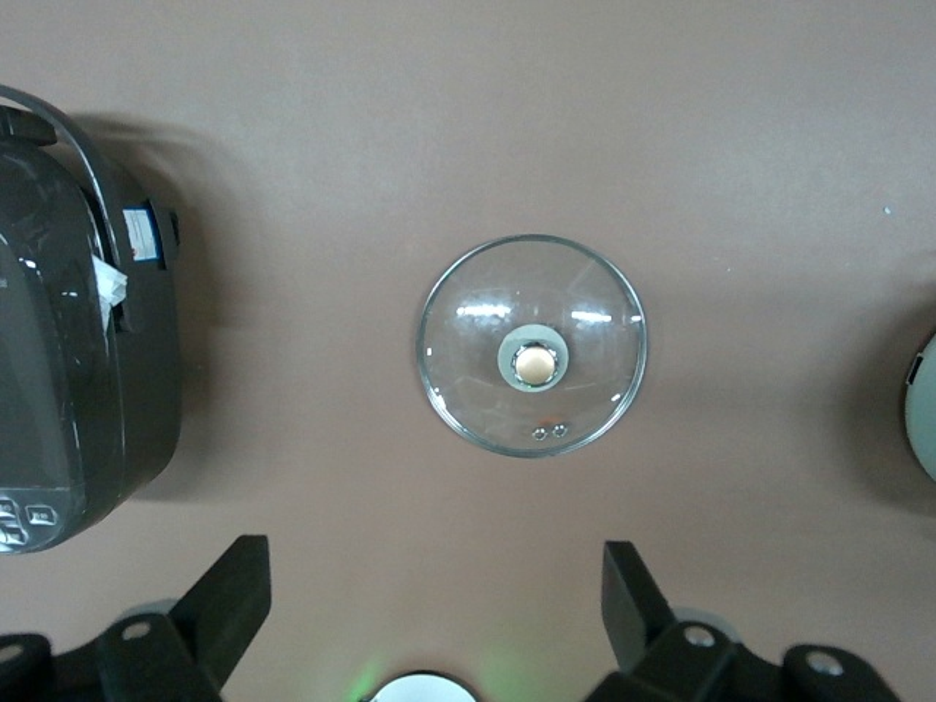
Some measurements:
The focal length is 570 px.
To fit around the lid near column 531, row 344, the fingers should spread 24.0 cm.
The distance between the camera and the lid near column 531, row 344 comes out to 55.7 cm.
